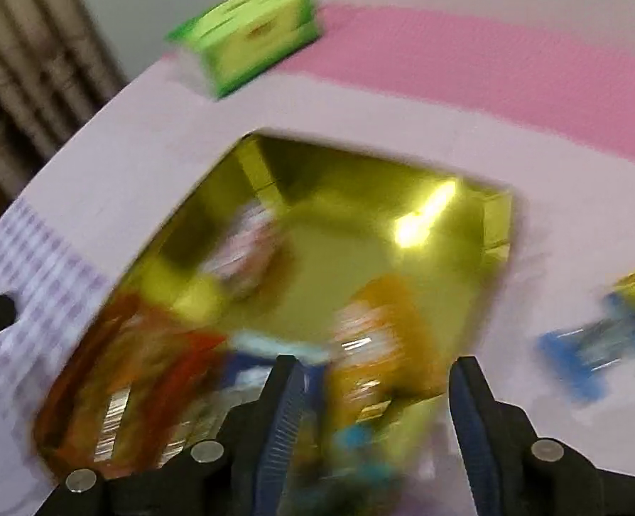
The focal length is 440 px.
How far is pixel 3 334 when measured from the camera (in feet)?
1.01

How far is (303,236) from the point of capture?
27.3 centimetres

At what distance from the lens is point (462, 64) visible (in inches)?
13.41

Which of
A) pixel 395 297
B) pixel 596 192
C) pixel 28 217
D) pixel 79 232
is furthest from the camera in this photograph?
pixel 28 217

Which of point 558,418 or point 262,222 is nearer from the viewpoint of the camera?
point 558,418

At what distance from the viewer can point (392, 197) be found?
254 millimetres

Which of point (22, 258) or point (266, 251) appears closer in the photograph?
point (266, 251)

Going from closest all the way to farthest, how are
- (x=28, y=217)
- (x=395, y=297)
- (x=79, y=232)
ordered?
(x=395, y=297)
(x=79, y=232)
(x=28, y=217)

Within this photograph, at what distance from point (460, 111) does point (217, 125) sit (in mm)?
210

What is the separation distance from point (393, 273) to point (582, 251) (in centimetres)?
11.1

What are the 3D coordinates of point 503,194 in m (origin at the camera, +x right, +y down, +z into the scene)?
(0.088, -0.030, 0.193)

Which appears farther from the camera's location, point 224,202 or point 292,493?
point 224,202

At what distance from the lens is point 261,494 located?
0.07m

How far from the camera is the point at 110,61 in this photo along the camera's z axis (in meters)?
0.94

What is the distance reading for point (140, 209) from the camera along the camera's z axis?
0.34 meters

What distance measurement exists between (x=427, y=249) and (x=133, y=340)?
166mm

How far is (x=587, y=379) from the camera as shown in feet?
0.56

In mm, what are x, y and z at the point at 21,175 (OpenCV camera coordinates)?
(-730, -195, 879)

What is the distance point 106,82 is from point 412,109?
3.047 ft

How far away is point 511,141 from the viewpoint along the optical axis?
276 millimetres

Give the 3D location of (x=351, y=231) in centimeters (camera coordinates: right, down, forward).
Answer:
(2.0, -1.6, 26.6)

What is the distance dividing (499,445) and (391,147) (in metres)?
0.26

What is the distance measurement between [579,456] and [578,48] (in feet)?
1.27
